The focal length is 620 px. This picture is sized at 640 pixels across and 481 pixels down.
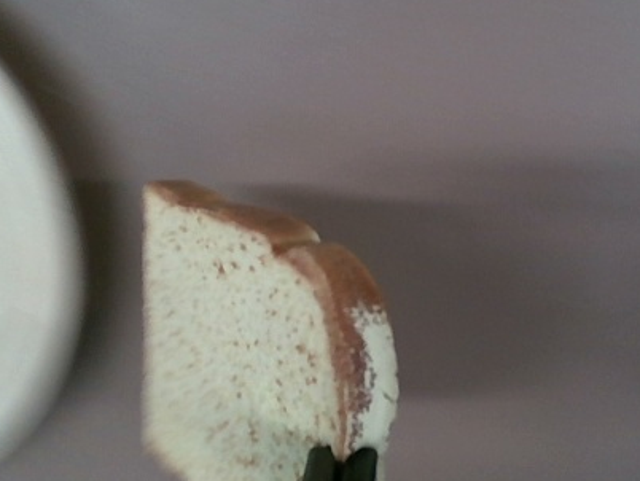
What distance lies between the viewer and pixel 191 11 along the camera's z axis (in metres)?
0.312

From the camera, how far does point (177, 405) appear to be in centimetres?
22.0

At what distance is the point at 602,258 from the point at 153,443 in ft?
0.828

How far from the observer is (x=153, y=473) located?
38.2 cm

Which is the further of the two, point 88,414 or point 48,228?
point 88,414

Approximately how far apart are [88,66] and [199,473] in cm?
21.2

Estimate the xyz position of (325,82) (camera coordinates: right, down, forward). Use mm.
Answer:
(3, -80, 317)

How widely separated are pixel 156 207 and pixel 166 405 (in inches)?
2.77

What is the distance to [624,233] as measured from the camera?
33.0 centimetres

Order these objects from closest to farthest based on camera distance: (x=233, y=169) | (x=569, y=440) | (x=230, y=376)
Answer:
(x=230, y=376) → (x=233, y=169) → (x=569, y=440)

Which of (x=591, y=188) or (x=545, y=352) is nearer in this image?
(x=591, y=188)

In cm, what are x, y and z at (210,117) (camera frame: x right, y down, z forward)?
(-5.5, -6.3, 32.5)

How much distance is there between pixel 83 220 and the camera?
34.3 cm

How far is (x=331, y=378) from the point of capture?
0.155 m

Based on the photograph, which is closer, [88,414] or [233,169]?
[233,169]

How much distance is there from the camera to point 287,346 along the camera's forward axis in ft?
0.569

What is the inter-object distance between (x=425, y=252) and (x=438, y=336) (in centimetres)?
5.2

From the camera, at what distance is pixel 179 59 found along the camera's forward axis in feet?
1.044

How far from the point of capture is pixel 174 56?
0.318m

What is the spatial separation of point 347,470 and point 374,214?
0.204m

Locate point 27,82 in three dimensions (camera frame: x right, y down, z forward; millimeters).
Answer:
(-145, -79, 325)

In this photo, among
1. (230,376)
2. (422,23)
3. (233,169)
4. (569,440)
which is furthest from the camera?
(569,440)

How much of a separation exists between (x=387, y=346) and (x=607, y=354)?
0.828ft
